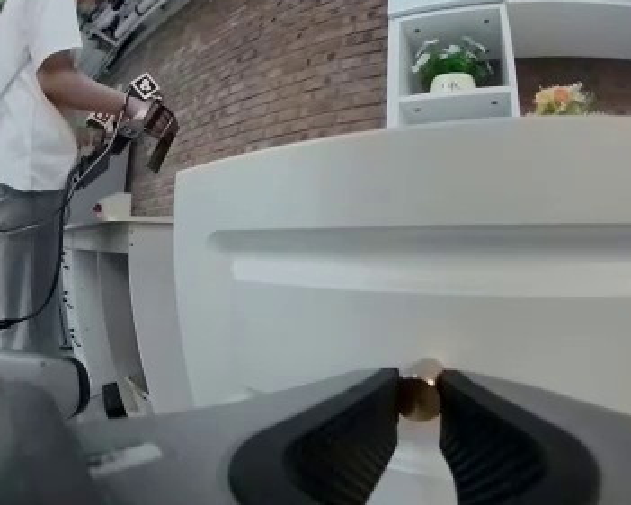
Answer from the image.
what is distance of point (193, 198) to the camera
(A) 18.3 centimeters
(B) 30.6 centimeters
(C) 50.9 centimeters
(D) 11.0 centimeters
A
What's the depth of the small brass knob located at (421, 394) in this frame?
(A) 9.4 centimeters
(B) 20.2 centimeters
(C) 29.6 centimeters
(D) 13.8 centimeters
A
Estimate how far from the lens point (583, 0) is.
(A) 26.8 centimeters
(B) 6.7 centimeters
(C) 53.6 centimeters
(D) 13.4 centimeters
A
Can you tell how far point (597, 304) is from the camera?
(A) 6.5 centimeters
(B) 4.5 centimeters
A
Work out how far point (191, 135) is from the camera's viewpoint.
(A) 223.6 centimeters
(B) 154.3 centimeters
B
